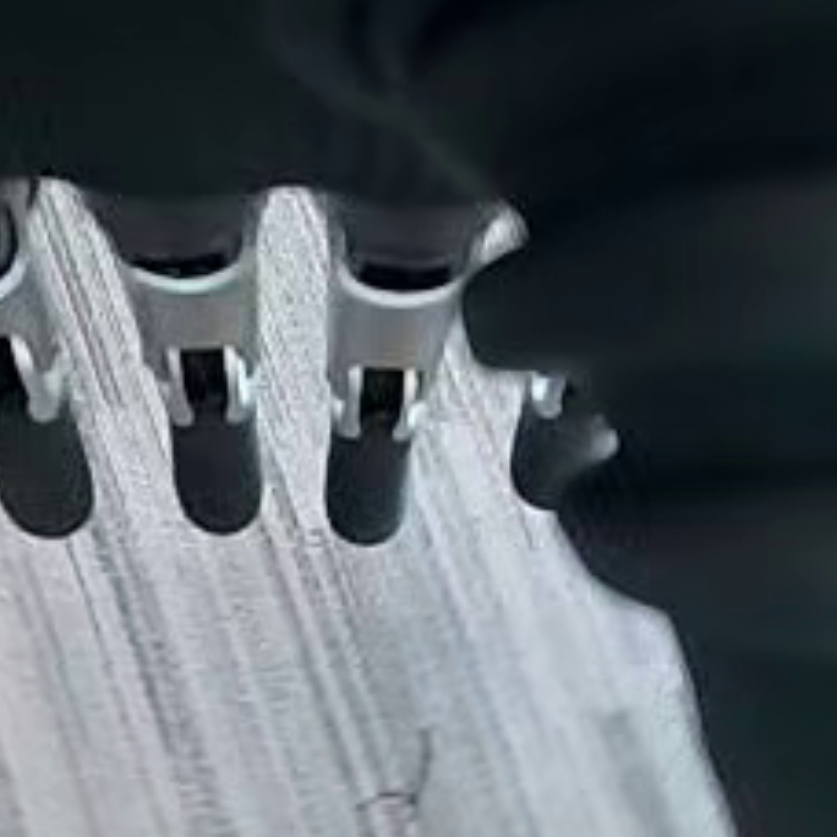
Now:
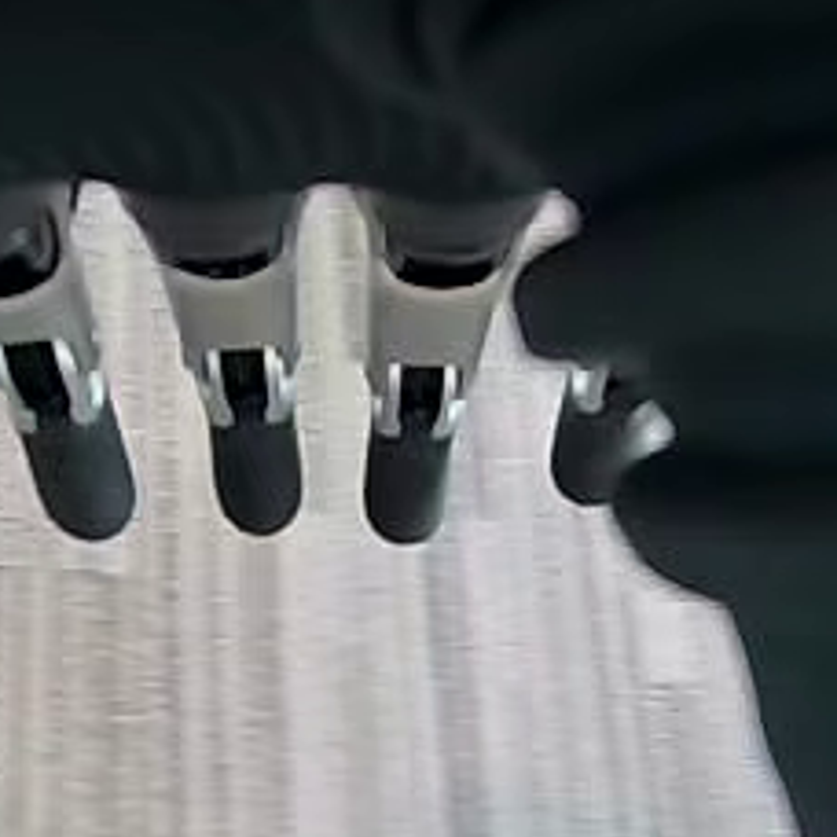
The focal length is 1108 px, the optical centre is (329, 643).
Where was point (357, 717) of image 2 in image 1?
[39, 620]
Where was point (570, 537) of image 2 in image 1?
hidden
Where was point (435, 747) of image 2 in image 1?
[120, 630]
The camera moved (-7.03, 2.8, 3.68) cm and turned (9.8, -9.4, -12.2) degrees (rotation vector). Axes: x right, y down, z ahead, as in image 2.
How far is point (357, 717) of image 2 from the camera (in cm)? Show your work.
Match in image 1: (39, 620)
Lens distortion: small
Corrected for the turn = (39, 620) rotated by (-9.8, 9.4, 12.2) degrees = (216, 767)
Parallax in x = 216 - 357 = -141 px
Pixels from centre = 216 - 329 = -113 px
Depth = (focal length * move right - pixels from centre * move ahead) / parallax = (1108 * (-7.03) - (-113) * 3.68) / (-141) = (-7789.24 - (-415.84)) / (-141) = -7373.4 / (-141) = 52.3 cm
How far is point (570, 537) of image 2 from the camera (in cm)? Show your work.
Match in image 1: hidden, so can't triangulate
Estimated depth: about 58.1 cm
